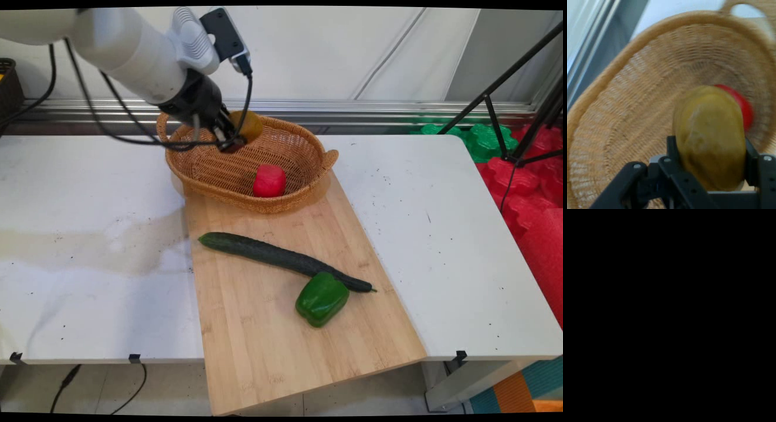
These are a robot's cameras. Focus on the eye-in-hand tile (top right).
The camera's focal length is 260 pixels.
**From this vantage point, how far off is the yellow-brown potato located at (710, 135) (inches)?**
around 6.0 inches

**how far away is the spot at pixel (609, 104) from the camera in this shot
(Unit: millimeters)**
around 452 millimeters

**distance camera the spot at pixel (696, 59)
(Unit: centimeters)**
around 43.9 centimeters

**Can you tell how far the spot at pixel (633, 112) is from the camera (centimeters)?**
around 45.7 centimeters

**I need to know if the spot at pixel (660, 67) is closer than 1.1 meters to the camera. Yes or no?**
yes

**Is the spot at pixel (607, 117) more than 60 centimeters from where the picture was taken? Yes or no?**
no

